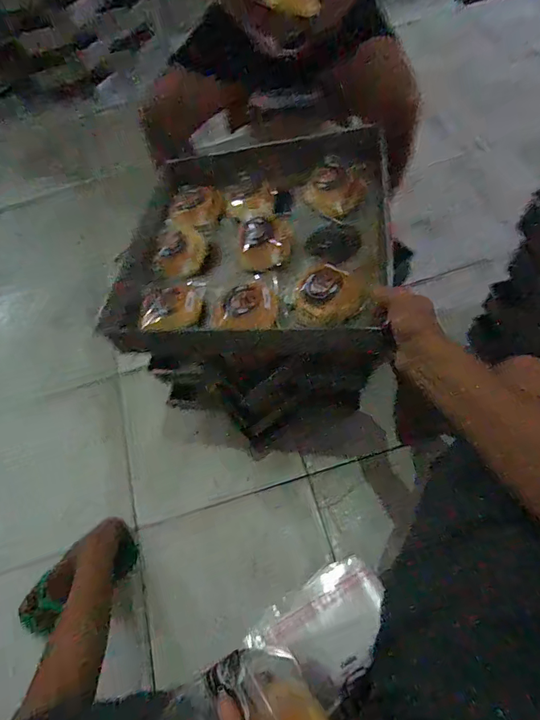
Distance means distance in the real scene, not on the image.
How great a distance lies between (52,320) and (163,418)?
2.183ft

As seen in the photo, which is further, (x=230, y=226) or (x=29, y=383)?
(x=29, y=383)

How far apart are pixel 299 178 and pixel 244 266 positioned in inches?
7.86

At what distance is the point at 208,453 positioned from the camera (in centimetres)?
98.5

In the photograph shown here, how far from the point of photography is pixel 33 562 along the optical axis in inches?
41.02

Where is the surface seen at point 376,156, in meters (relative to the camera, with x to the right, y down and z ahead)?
(0.173, -0.330, 0.670)

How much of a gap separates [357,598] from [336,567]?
41mm

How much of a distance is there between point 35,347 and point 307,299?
108.4 centimetres

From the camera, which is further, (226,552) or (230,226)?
(226,552)

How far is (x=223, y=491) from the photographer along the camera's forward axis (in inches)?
38.13

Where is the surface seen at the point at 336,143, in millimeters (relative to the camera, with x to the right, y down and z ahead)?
(115, -372, 710)

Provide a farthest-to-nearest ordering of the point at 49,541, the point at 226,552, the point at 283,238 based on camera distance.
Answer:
the point at 49,541, the point at 226,552, the point at 283,238

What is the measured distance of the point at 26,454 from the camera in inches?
47.20

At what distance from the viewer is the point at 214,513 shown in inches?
37.60

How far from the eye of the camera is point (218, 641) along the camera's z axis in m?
0.843

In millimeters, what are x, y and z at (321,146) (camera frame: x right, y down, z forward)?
(91, -378, 728)

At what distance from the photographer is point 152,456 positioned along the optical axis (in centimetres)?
96.4

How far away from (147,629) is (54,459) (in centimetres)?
65.1

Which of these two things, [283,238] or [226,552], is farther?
[226,552]

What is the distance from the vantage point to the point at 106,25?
3.575 feet

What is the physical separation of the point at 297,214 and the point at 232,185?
156 mm

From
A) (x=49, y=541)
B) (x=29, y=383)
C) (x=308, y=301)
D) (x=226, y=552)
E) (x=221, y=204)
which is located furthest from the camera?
(x=29, y=383)

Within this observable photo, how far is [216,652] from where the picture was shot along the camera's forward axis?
832mm
